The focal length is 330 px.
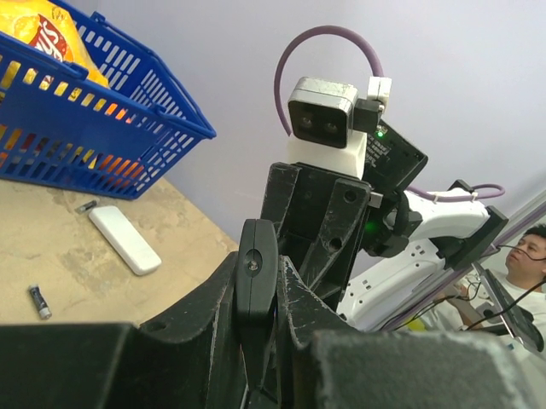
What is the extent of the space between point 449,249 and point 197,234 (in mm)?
487

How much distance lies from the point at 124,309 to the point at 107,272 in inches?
2.49

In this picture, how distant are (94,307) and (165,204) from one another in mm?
326

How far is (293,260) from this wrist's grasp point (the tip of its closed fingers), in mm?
105

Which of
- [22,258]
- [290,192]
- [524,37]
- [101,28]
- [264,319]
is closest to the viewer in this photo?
[264,319]

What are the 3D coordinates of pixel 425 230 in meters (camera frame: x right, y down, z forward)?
(0.187, 0.030, 0.421)

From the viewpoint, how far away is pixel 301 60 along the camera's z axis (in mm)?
716

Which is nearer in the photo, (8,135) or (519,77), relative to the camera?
(8,135)

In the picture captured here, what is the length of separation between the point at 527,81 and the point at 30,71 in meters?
0.853

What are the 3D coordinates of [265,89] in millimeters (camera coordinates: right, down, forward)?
(-28, -262, 742)

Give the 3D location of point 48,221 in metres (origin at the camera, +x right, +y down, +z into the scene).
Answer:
(-0.323, 0.020, 0.461)

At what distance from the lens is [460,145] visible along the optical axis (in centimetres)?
72.5

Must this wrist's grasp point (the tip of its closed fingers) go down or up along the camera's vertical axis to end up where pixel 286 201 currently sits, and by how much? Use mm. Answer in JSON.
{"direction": "up", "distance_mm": 28}

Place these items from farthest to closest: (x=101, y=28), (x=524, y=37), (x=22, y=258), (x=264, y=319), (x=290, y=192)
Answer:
(x=524, y=37) > (x=101, y=28) > (x=22, y=258) > (x=290, y=192) > (x=264, y=319)

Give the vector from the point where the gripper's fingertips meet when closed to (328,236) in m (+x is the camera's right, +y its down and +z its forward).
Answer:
(0.040, -0.005, 0.068)

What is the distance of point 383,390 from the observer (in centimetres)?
2.9

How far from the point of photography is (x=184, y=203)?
0.775m

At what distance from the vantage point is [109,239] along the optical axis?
0.512 m

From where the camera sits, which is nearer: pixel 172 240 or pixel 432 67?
pixel 172 240

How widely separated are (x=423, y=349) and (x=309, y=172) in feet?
0.680

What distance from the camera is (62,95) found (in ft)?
1.311

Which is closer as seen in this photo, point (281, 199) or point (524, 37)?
point (281, 199)

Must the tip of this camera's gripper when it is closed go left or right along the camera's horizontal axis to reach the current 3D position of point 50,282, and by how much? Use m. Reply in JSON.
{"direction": "left", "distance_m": 0.269}

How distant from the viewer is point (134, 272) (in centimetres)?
50.9

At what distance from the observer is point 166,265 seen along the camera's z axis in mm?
575

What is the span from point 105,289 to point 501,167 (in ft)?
2.641

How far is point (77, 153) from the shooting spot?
1.591ft
